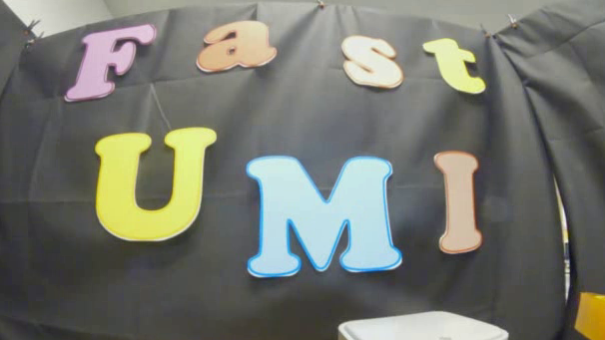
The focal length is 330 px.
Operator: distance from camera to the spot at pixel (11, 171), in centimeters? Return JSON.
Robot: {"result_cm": 73.5}
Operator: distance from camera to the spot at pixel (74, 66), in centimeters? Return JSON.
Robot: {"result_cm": 92.6}
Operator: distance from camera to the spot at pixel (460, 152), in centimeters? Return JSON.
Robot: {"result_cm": 94.3}
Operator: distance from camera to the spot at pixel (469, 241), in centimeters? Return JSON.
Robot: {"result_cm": 84.2}
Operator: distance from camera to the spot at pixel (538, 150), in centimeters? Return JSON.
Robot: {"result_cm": 98.9}
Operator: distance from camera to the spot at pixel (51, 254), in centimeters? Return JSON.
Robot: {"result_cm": 66.6}
